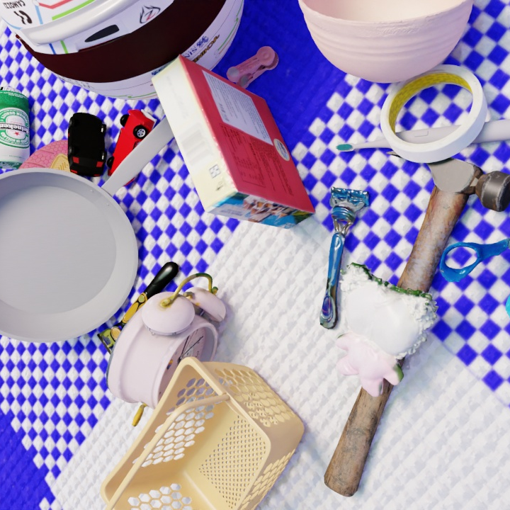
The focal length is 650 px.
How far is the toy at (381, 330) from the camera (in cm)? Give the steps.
Opposite edges: (372, 273), (372, 396)
Actual size ≈ 10.8 cm
Size in the image = 396 − 273 = 123 px
Distance = focal length × actual size / size in the image = 650 × 10.8 / 123 = 57.1 cm
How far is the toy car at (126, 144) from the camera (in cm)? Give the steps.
Opposite edges: (154, 120), (107, 172)
Actual size ≈ 8.4 cm
Size in the image = √((154 − 107)² + (172 − 120)²) = 70 px
Distance = focal length × actual size / size in the image = 650 × 8.4 / 70 = 78.0 cm
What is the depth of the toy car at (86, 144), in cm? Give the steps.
Opposite edges: (87, 113), (86, 177)
Actual size ≈ 7.8 cm
Size in the image = √((87 − 86)² + (177 − 113)²) = 64 px
Distance = focal length × actual size / size in the image = 650 × 7.8 / 64 = 79.2 cm
